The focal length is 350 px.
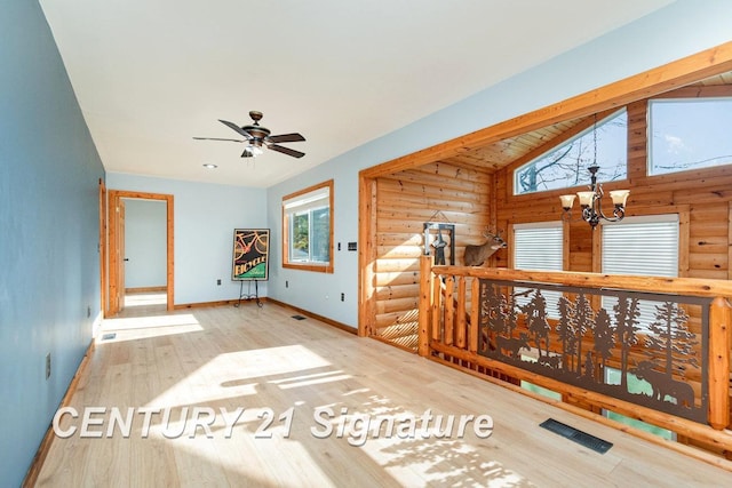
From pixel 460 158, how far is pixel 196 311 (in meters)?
5.33

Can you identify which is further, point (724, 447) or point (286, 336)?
point (286, 336)

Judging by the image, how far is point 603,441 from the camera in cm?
205

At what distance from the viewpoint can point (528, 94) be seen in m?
2.63

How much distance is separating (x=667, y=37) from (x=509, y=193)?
4.62 meters

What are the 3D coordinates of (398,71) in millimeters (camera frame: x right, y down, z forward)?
(254, -1344, 2693)

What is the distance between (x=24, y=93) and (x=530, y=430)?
10.9 feet

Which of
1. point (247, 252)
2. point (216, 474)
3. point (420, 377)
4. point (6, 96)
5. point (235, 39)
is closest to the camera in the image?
point (6, 96)

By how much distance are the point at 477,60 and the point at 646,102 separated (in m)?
3.85

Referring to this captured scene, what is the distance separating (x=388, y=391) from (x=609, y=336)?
1.64 metres

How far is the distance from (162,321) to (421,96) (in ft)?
16.3

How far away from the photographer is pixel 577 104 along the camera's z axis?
233 centimetres

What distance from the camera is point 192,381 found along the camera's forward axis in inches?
118

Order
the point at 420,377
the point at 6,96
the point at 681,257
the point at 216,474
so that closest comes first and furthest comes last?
the point at 6,96, the point at 216,474, the point at 420,377, the point at 681,257

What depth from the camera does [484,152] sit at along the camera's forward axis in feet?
18.4

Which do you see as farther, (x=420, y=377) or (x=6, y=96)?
(x=420, y=377)

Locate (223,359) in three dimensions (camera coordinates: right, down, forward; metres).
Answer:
(-1.48, 1.20, 3.59)

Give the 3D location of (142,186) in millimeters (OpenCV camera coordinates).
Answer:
(-3993, -1021, 6180)

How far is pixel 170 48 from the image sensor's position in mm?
2336

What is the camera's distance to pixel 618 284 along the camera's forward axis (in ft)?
7.50

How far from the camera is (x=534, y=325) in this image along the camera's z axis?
2.83 m

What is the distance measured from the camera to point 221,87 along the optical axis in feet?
9.47

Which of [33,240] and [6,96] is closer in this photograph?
[6,96]
